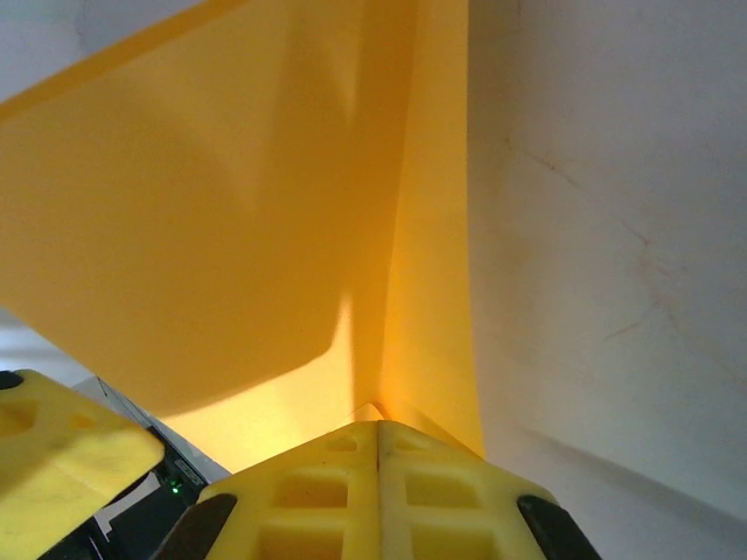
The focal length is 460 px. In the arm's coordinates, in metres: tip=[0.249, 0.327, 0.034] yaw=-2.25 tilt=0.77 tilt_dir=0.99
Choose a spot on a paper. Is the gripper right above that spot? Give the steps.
Paper: at (234, 210)
Going straight down, the gripper lands at: (445, 387)
Offset right in the picture: about -0.030 m
Offset up in the picture: about 0.044 m
Picture right, in the arm's axes = (cos(yaw), sin(yaw)) = (cos(-2.25), sin(-2.25)) = (-0.628, -0.778)
Picture up, in the arm's axes = (-sin(yaw), cos(yaw)) = (0.778, -0.628)
Move = offset right * picture right + offset up * picture up = -0.030 * (-0.628, -0.778) + 0.044 * (0.778, -0.628) = (0.053, -0.004) m
Target = tip + move = (0.249, 0.327) + (0.053, -0.004) = (0.302, 0.323) m
Distance to move = sqrt(0.053^2 + (-0.004)^2) = 0.053 m
Lined up (within 0.02 m)? 0.053 >= 0.02, so no
